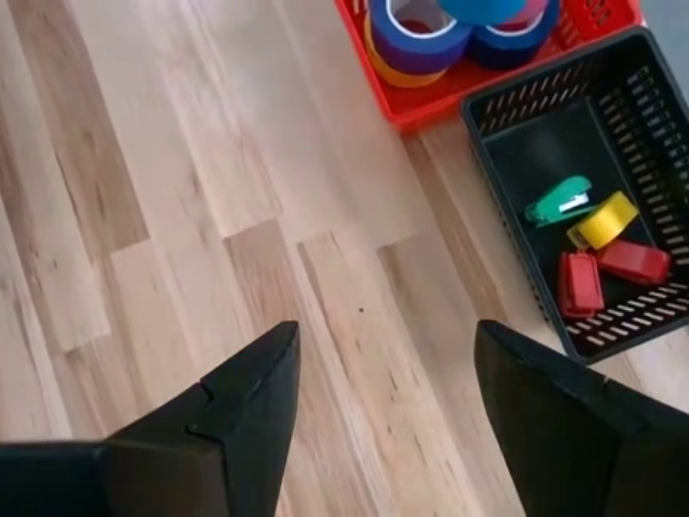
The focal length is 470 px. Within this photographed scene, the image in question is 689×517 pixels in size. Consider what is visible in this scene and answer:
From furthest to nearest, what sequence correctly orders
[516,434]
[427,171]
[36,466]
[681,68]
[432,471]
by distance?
[681,68], [427,171], [432,471], [516,434], [36,466]

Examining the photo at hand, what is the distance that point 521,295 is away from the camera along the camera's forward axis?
291 millimetres

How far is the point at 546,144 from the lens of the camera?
0.29m

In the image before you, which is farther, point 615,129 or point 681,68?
point 681,68

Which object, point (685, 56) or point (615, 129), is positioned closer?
point (615, 129)

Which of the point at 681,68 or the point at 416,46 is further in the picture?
the point at 681,68

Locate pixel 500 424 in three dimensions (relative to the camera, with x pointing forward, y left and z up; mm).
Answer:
(91, -31, -33)

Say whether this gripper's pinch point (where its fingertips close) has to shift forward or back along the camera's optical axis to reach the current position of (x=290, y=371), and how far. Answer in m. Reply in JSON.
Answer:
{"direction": "back", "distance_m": 0.018}

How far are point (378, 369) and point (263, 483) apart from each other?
0.22 metres

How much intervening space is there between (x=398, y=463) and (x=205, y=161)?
0.23 m

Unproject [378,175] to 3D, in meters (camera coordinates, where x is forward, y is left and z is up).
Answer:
(0.306, -0.022, 0.055)

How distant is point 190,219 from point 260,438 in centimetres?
25.8

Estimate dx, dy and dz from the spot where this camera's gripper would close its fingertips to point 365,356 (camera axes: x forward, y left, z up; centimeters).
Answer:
(18.2, -0.1, -4.3)

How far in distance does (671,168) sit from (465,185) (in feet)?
0.38

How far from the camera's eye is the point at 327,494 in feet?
0.93

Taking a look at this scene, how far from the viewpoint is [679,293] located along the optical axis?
26.0 centimetres

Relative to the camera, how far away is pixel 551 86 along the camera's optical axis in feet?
0.88

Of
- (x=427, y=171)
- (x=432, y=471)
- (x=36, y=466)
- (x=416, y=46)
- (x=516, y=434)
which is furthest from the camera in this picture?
(x=427, y=171)

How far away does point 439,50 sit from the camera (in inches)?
10.22

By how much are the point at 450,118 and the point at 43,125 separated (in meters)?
0.28

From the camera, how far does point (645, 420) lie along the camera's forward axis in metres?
0.06

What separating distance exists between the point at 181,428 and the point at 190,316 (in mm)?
254

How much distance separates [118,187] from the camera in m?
0.31

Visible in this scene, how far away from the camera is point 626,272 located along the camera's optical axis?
0.27 m

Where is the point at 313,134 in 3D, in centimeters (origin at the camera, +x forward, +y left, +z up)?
(31.1, 2.1, 8.4)

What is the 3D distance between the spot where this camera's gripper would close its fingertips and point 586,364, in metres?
0.17

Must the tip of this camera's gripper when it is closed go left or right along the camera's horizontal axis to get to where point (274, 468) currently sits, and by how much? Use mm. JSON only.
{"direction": "left", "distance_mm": 24}
